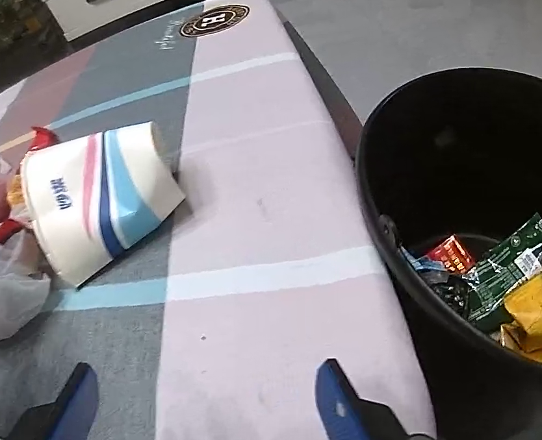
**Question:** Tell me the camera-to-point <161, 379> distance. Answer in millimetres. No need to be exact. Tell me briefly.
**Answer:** I'd say 170 millimeters.

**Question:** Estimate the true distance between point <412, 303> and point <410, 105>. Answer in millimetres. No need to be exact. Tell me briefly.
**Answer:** My estimate is 145 millimeters.

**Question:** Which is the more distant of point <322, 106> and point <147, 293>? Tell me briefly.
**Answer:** Point <322, 106>.

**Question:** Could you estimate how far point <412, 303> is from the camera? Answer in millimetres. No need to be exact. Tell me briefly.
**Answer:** Its depth is about 165 millimeters.

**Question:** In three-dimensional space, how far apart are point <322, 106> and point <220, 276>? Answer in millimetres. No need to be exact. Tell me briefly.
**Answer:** My estimate is 145 millimeters.

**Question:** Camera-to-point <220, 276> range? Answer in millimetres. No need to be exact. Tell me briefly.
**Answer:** 200 millimeters from the camera.

